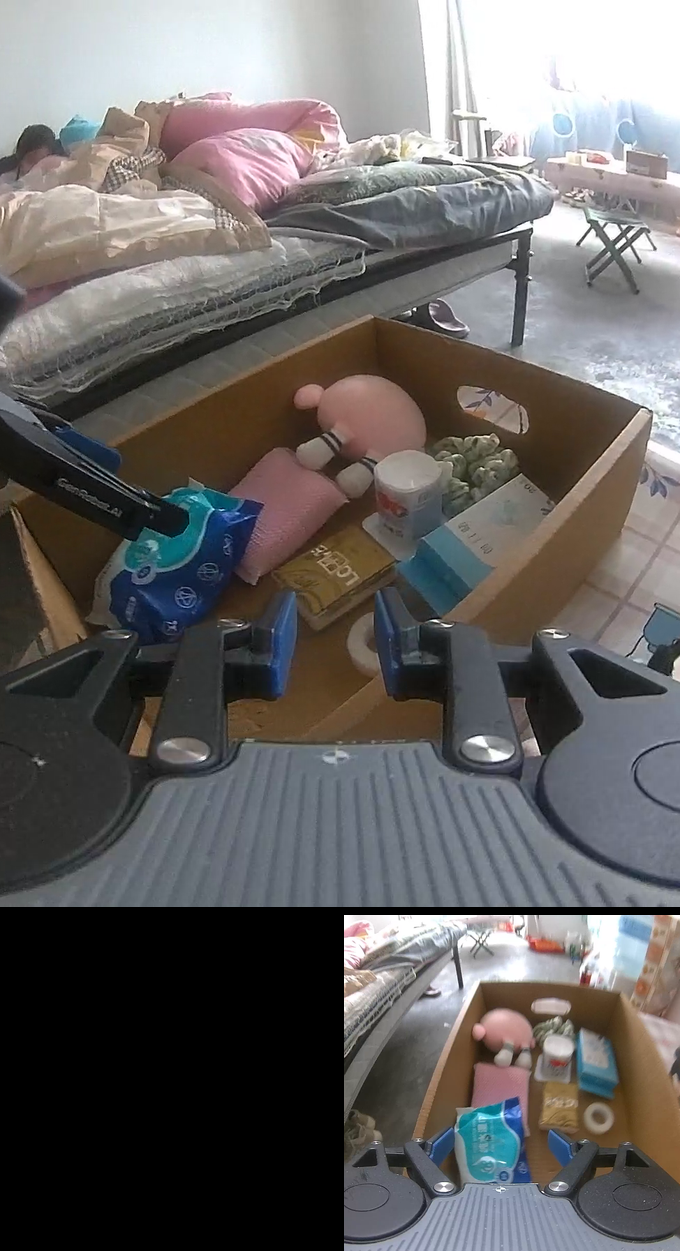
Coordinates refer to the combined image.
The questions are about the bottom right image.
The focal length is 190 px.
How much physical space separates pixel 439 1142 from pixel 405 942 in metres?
0.806

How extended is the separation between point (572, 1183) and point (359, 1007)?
1.785 ft

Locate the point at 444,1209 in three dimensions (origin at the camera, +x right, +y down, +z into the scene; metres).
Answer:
(-0.020, 0.039, 0.047)

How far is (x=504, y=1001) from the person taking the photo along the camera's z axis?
1.133ft

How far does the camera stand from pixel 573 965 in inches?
62.72

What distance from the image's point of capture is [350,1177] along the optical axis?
4.9cm

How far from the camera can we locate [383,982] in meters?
0.418

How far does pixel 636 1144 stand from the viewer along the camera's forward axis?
0.750 feet

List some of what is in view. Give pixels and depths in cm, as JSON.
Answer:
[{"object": "yellow pack", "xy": [559, 1106], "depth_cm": 26.2}, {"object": "pink plush pig", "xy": [506, 1031], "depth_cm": 29.4}, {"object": "teal-and-blue tissue pack", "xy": [493, 1142], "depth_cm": 20.5}, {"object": "tape roll", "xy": [598, 1118], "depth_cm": 27.2}, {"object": "cardboard box", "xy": [449, 1060], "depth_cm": 21.1}, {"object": "green cloth", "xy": [555, 1026], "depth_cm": 34.7}]

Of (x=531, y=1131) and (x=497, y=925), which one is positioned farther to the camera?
(x=497, y=925)

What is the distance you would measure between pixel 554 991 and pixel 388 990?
18.61 inches

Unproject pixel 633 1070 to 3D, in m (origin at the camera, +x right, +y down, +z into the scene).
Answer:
(0.192, -0.020, 0.263)

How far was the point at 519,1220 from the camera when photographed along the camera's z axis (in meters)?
0.046

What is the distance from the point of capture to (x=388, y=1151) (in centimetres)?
8.0

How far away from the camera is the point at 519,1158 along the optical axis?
206mm

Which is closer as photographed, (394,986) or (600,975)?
(394,986)

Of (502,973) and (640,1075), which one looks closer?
(640,1075)

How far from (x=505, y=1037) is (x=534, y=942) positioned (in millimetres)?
2117
